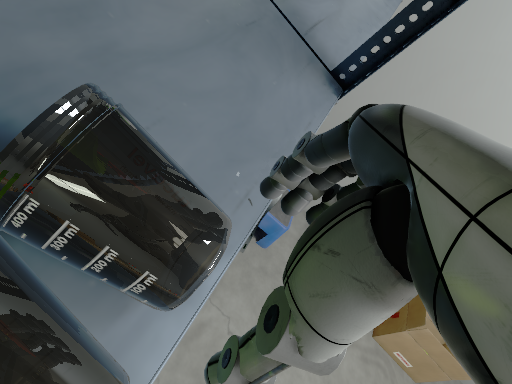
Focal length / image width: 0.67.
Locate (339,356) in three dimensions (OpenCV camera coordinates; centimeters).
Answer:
(2.6, 5.0, 10.6)

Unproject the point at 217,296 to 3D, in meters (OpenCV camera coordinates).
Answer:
(-0.197, 0.533, 1.765)

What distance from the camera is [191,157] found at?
30.0 centimetres

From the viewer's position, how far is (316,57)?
0.57m

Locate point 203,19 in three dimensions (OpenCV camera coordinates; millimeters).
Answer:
(-62, -203, 408)

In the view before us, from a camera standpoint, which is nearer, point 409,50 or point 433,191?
point 433,191

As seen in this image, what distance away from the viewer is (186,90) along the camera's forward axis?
0.33 m

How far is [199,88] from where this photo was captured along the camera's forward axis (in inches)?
13.70

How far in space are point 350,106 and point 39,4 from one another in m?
1.89

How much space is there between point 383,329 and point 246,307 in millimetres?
1119

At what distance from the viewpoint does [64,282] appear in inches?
7.76

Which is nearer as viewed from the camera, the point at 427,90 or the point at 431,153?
the point at 431,153

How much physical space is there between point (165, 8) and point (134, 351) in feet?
1.10

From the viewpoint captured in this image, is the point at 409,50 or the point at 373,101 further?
the point at 373,101

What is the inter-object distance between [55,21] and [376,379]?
257.0 centimetres

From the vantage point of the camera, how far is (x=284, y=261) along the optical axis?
2183mm

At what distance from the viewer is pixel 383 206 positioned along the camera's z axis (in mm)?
85

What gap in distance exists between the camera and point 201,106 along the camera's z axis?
0.34 meters

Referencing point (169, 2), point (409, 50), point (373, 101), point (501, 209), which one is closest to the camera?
point (501, 209)

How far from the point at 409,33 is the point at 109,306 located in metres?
0.52

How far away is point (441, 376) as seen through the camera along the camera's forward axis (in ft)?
7.66

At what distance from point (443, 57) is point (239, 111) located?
1.69 metres

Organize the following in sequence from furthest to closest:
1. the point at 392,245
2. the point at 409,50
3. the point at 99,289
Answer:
the point at 409,50
the point at 99,289
the point at 392,245
